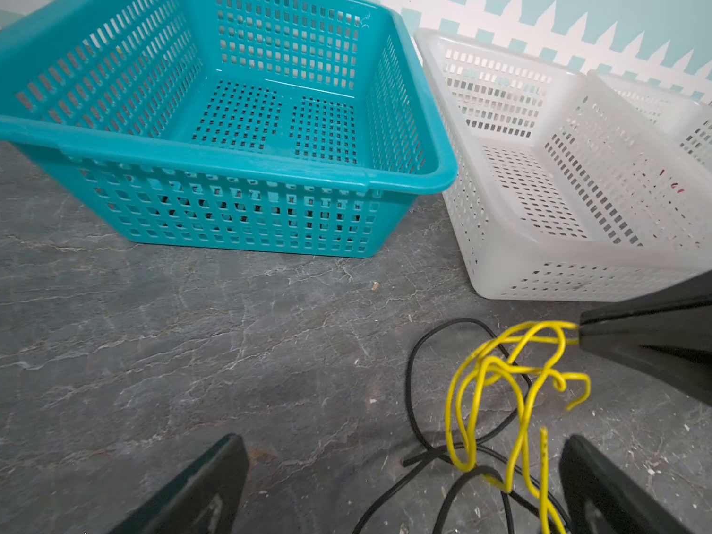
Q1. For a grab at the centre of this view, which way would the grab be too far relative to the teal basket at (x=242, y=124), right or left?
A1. Right

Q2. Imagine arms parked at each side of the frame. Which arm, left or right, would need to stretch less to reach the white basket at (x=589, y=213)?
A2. Right

